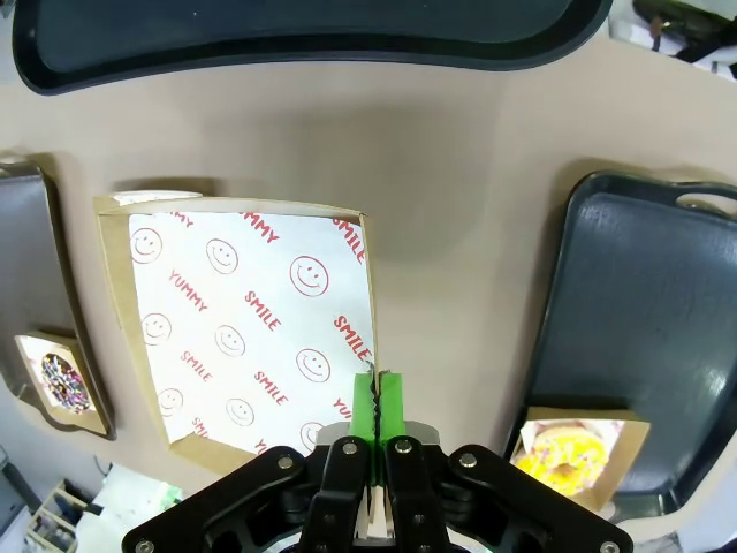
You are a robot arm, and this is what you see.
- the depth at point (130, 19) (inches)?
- Roughly 10.7 in.
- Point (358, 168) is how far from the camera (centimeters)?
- 30.8 cm from the camera.
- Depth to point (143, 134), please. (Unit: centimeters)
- The depth is 32.1 cm.
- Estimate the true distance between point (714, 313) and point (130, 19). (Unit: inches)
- Roughly 23.5 in in a straight line.
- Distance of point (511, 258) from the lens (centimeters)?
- About 31.7 cm.
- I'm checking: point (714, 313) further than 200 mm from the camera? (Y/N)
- Y
